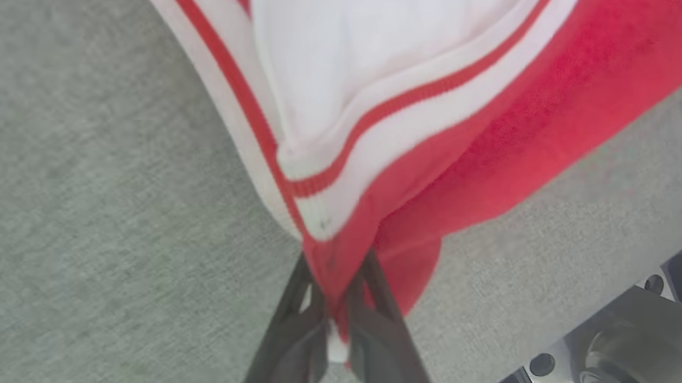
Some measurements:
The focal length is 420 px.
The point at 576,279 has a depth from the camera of 0.157 m.
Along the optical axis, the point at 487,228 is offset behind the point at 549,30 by 0.026 m.
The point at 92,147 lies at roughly 0.115 m from the camera.
